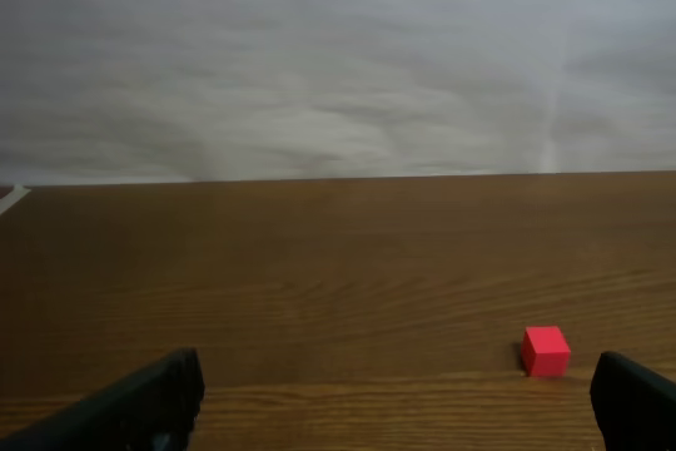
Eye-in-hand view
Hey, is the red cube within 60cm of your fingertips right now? Yes.
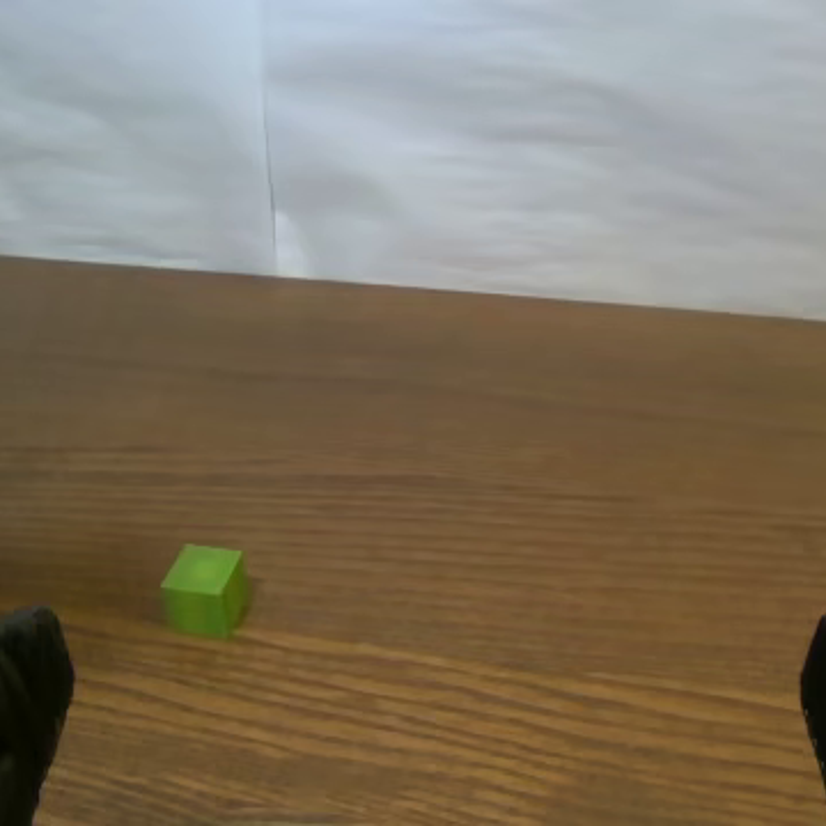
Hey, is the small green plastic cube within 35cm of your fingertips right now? Yes.
